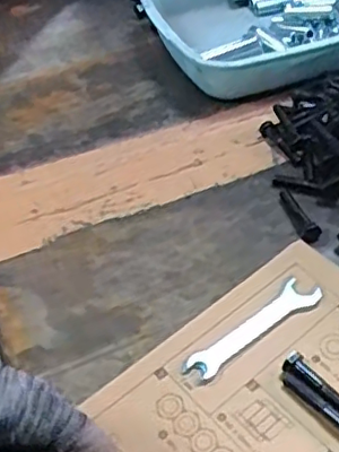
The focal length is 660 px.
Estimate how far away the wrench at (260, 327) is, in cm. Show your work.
Edge pixels: (197, 374), (320, 287)
Real size parallel to the image plane: about 10.4 cm
Apparent size = sqrt((320 - 197)^2 + (374 - 287)^2) = 151 px
Depth = focal length * real size / apparent size = 660 * 10.4 / 151 = 45.5 cm
